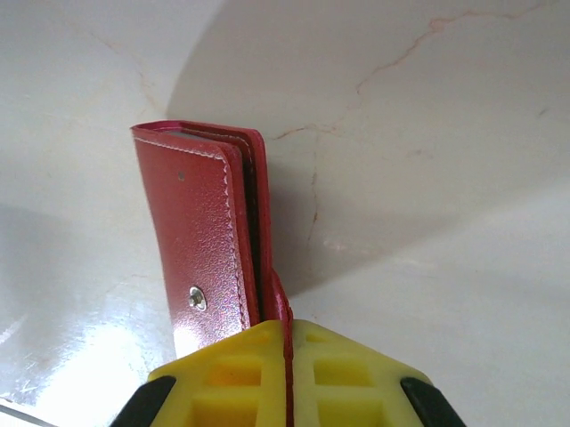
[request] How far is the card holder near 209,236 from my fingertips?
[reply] Approximately 3 cm.
